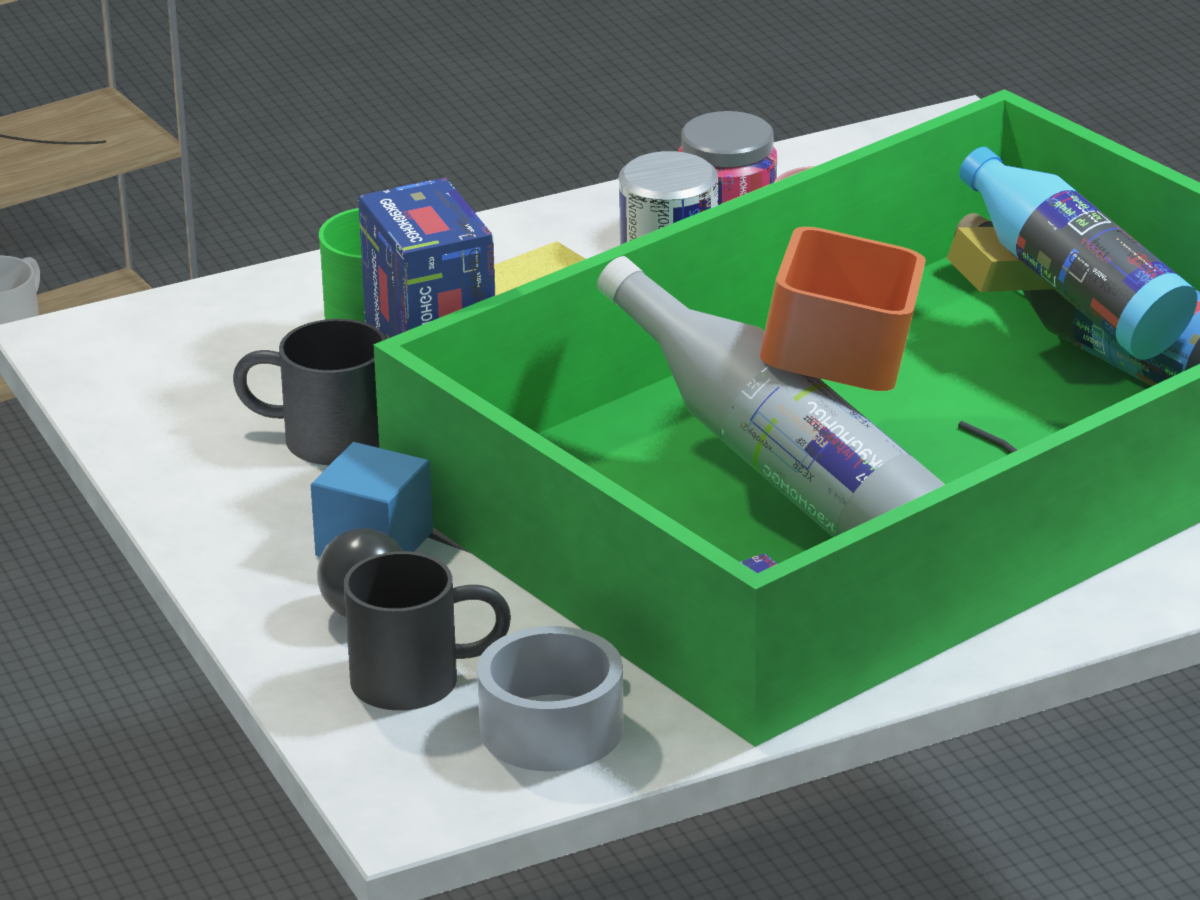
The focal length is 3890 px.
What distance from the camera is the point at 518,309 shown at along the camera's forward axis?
2727 mm

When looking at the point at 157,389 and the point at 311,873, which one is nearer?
the point at 157,389

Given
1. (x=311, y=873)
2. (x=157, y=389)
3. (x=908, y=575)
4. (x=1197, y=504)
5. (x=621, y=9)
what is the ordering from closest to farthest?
(x=908, y=575) → (x=1197, y=504) → (x=157, y=389) → (x=311, y=873) → (x=621, y=9)

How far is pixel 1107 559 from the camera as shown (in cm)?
262.6

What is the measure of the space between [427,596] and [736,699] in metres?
0.22

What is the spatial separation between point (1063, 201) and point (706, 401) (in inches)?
12.55

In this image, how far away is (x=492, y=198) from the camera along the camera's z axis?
4.71m

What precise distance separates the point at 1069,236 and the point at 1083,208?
0.03 m

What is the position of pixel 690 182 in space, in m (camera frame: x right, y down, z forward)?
(0.067, -0.199, 2.886)

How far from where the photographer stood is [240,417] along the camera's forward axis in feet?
9.26

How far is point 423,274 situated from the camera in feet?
8.85

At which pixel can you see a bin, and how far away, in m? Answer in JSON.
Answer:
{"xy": [837, 324], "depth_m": 2.603}

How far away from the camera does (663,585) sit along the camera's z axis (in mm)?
2483

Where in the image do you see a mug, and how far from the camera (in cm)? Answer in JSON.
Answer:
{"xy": [409, 629], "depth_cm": 247.4}

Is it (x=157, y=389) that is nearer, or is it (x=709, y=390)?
(x=709, y=390)

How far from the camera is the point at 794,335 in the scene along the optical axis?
102.76 inches

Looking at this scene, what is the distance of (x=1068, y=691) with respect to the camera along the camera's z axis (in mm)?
2541

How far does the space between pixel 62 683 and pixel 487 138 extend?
48.75 inches

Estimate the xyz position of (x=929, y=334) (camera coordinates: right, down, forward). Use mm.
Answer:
(246, -86, 2901)
